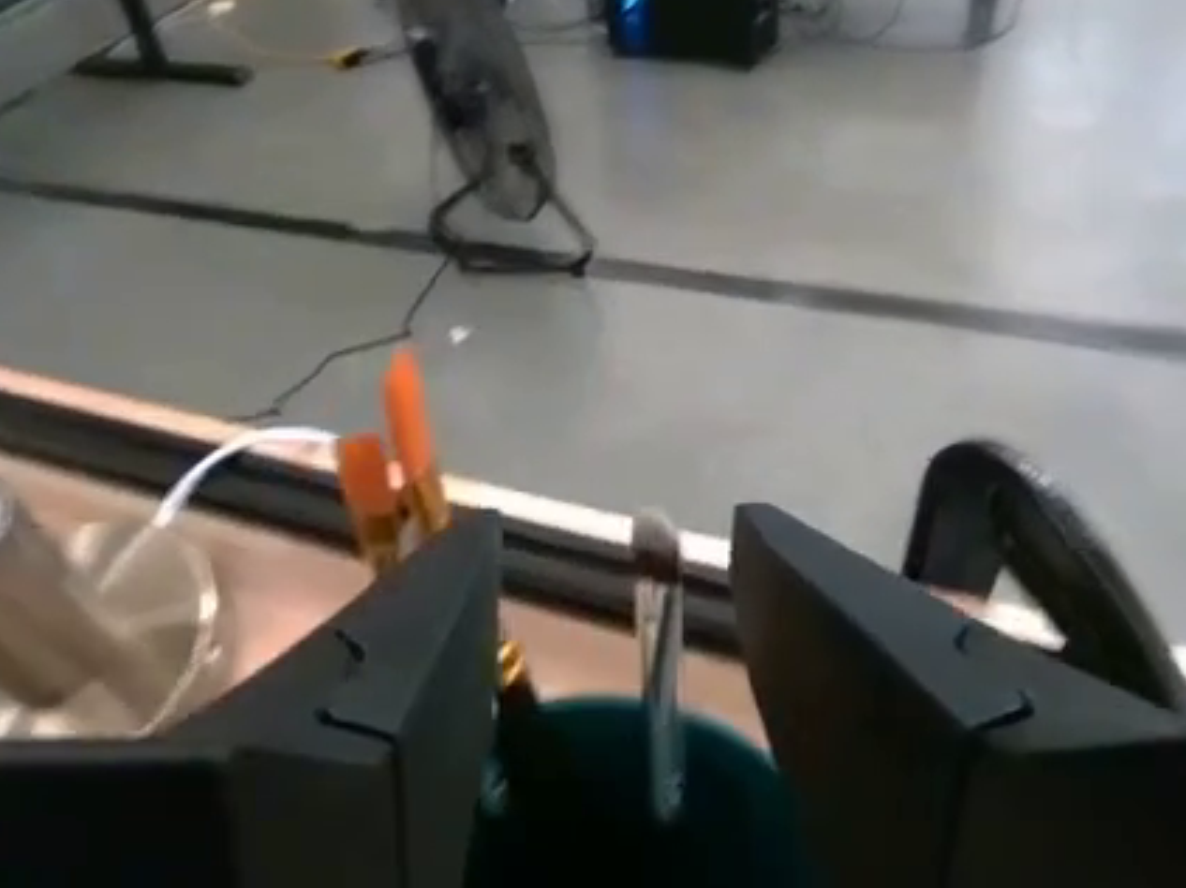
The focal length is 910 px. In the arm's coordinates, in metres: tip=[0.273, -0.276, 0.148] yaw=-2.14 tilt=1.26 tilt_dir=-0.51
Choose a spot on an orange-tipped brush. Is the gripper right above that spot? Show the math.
Orange-tipped brush: pixel (372, 498)
Where the gripper would land: (670, 776)
Error right in the image ~ -0.037 m
Error up in the image ~ 0.018 m
Image right, in the arm's axes = (cos(yaw), sin(yaw)) = (cos(-2.14), sin(-2.14)) = (-0.539, -0.842)
Image up, in the arm's axes = (-sin(yaw), cos(yaw)) = (0.842, -0.539)
Move = error right * image right + error up * image up = -0.037 * (-0.539, -0.842) + 0.018 * (0.842, -0.539) = (0.035, 0.021) m
New position = tip + move = (0.273, -0.276) + (0.035, 0.021) = (0.308, -0.255) m
Distance to move = sqrt(0.035**2 + 0.021**2) = 0.041 m
Lined up (within 0.02 m)? 0.041 >= 0.02, so no
